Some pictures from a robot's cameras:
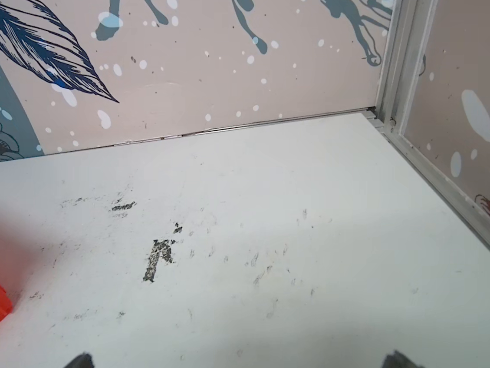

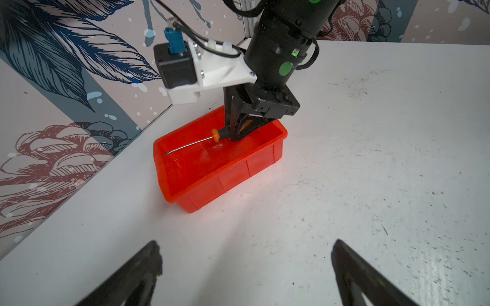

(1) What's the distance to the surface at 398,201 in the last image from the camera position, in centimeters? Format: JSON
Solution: {"result_cm": 23.0}
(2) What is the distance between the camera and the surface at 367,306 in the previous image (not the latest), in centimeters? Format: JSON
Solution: {"result_cm": 21.4}
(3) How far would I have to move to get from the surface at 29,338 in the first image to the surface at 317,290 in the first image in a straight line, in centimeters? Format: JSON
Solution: {"result_cm": 22.5}
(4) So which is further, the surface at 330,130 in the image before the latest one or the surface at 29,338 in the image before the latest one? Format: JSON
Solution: {"result": "surface at 330,130 in the image before the latest one"}
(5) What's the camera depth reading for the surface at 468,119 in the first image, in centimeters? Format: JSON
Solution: {"result_cm": 34.9}
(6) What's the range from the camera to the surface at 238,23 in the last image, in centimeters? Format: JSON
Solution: {"result_cm": 66.7}
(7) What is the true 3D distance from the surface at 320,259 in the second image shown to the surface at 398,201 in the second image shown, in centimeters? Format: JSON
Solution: {"result_cm": 13.2}
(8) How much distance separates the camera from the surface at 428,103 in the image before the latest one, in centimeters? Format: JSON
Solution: {"result_cm": 41.4}
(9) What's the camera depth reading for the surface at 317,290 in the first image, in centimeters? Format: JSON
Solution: {"result_cm": 22.7}
